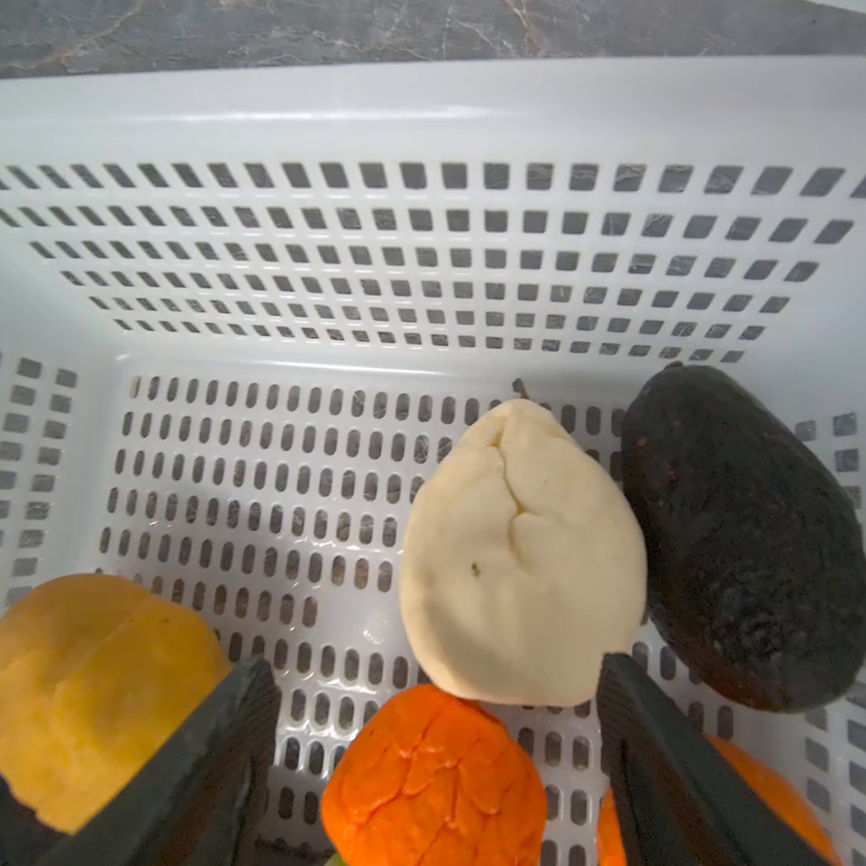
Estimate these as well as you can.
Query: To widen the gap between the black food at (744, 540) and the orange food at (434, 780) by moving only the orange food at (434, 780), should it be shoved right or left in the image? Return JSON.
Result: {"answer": "left"}
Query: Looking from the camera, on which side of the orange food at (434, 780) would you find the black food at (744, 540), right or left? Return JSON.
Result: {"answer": "right"}
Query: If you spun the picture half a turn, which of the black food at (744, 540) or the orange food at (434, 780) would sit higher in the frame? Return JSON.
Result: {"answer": "the orange food"}
